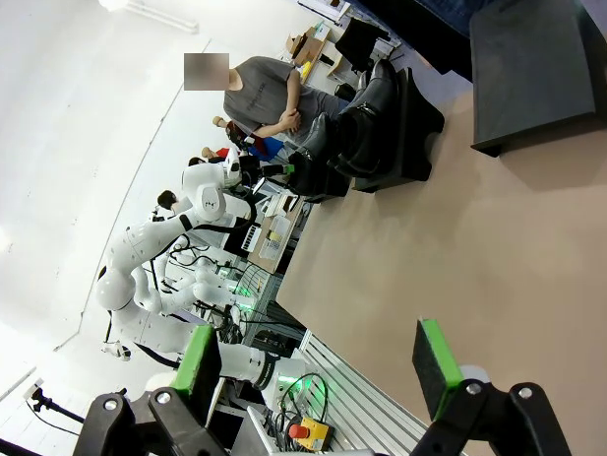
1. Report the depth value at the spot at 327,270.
~3.1ft
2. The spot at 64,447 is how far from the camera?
~6.0ft
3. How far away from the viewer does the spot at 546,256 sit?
~1.1ft
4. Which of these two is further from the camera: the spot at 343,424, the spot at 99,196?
the spot at 99,196
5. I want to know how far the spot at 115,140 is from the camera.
~11.3ft
